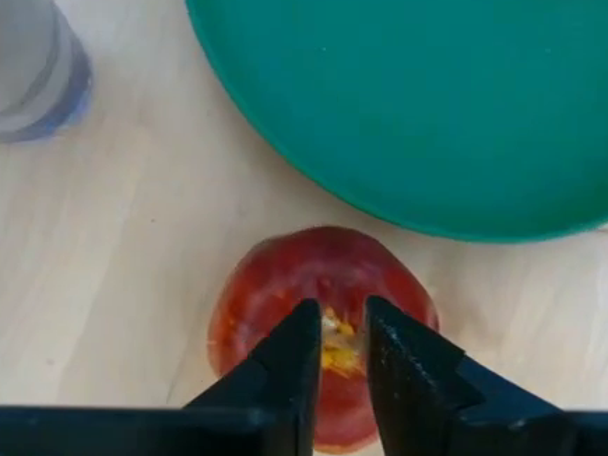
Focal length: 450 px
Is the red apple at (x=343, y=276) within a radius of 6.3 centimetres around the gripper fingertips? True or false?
true
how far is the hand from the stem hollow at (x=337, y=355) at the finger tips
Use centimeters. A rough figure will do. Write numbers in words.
three centimetres
